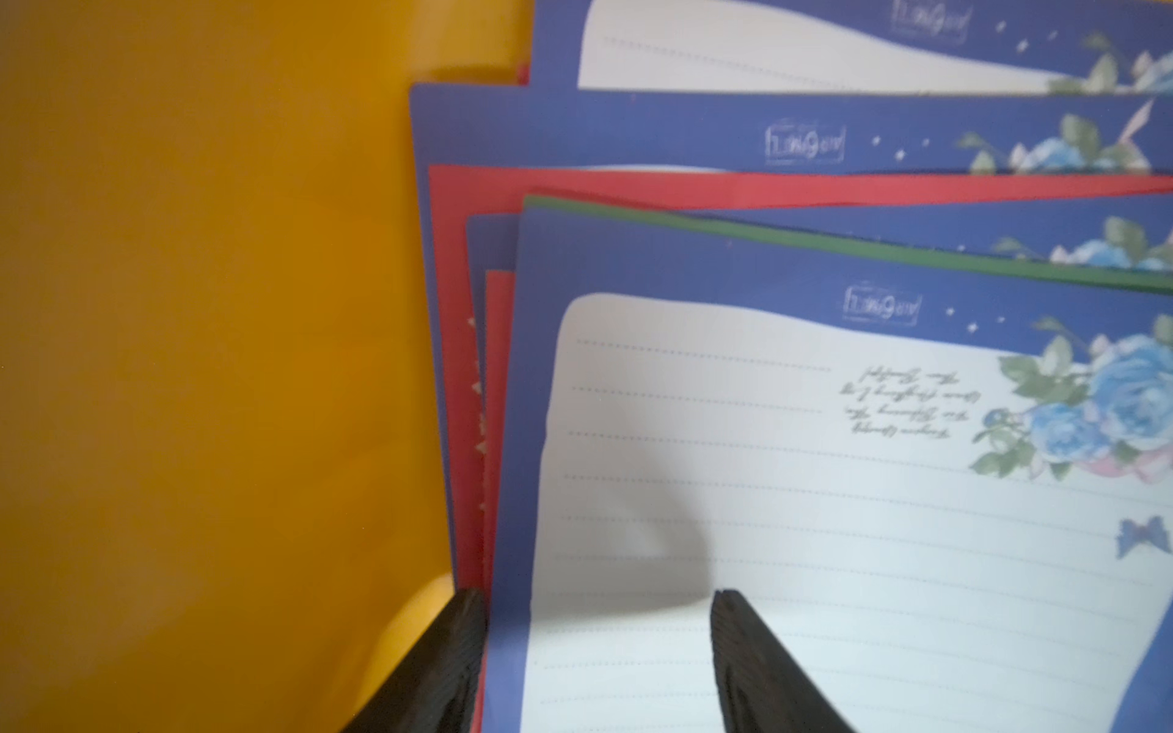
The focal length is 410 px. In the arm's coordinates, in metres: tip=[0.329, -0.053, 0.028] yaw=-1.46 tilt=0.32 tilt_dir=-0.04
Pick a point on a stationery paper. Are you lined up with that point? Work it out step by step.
Stationery paper: pixel (865, 433)
Where the gripper would land: (590, 583)
Error right in the picture ≈ 0.063 m
Error up in the picture ≈ 0.037 m
Picture right, in the arm's axes = (cos(yaw), sin(yaw)) = (cos(-1.46), sin(-1.46)) = (0.111, -0.994)
Picture up, in the arm's axes = (-sin(yaw), cos(yaw)) = (0.994, 0.111)
Move = error right × picture right + error up × picture up = 0.063 × (0.111, -0.994) + 0.037 × (0.994, 0.111) = (0.044, -0.059) m
New position = tip + move = (0.329, -0.053) + (0.044, -0.059) = (0.373, -0.112) m
Length of the move = √(0.044² + (-0.059)²) = 0.074 m
Lined up (within 0.02 m)? 0.074 ≥ 0.02, so no
